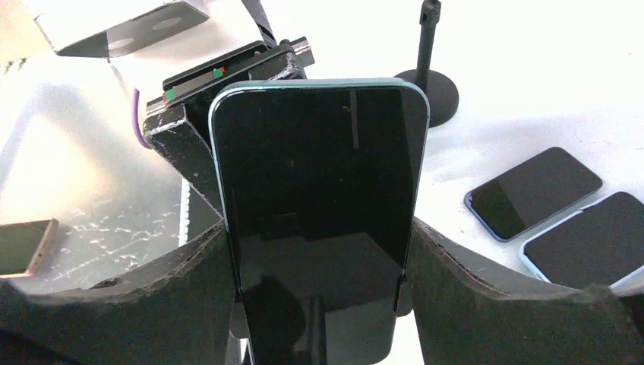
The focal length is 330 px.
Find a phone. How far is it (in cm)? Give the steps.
Pixel: (550, 182)
Endpoints: (518, 165), (547, 218)
Size in the image = sqrt((547 - 518)^2 + (218 - 165)^2) = 60 px
Actual size: about 7.3 cm
Distance from the camera = focal length * actual size / size in the image = 330 * 7.3 / 60 = 40.1 cm
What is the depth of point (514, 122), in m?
0.45
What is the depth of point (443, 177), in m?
0.42
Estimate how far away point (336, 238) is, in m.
0.12
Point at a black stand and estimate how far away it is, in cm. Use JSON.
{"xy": [432, 81], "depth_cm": 48.7}
